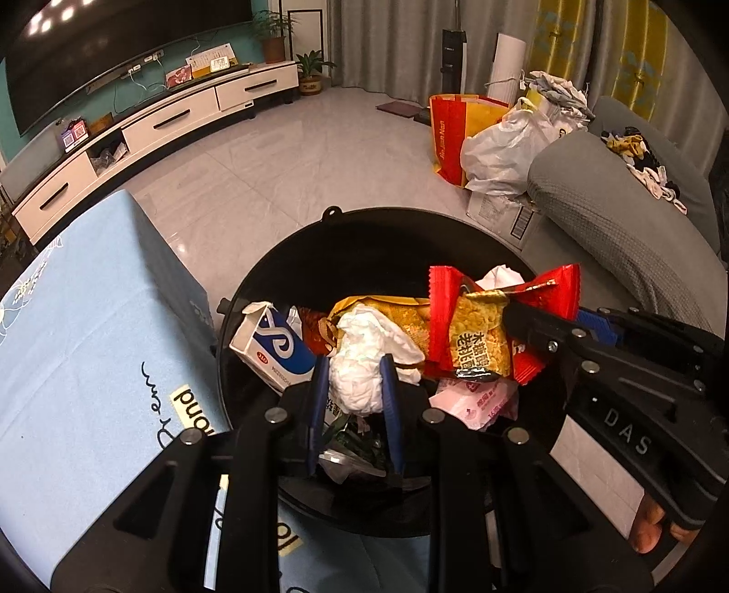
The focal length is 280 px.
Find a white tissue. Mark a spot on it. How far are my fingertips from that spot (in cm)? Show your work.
Where the fingertips would meet: pixel (353, 367), depth ≈ 13.1 cm
White tissue: pixel (373, 336), depth ≈ 12.7 cm
Ahead = object depth - fingertip depth = 12.7 - 13.1 = -0.4 cm
Right of the fingertips ≈ 0.9 cm
Down from the fingertips ≈ -1.5 cm
Distance = √(ahead² + right² + down²) = √((-0.4)² + 0.9² + (-1.5)²) = 1.8 cm
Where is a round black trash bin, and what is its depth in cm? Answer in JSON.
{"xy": [378, 250], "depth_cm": 22.7}
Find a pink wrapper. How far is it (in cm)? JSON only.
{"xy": [474, 404], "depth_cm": 15.8}
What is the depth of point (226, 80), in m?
1.18
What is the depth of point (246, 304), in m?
0.17
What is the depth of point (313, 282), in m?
0.22
